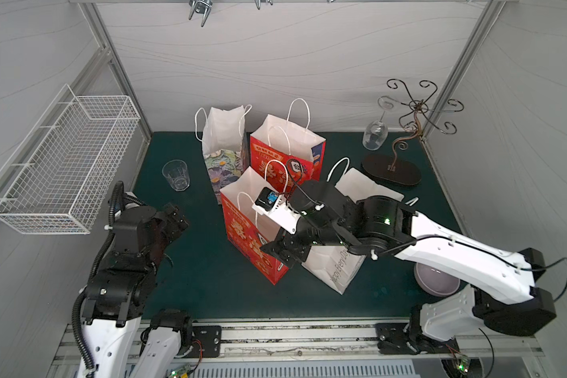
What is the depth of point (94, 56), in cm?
90.8
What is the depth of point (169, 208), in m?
0.619
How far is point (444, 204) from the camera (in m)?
1.020
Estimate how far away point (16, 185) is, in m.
0.598
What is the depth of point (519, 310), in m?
0.404
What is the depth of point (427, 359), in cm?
71.9
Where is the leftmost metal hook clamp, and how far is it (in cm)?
(204, 2), 80.9 cm
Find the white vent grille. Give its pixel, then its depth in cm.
(302, 371), 71.2 cm
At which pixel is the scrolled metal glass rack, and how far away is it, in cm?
(401, 172), 108.6 cm
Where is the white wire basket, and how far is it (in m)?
(59, 179), 0.697 m
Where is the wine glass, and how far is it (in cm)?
(375, 135), 94.5 cm
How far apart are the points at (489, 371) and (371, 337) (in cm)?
26.4
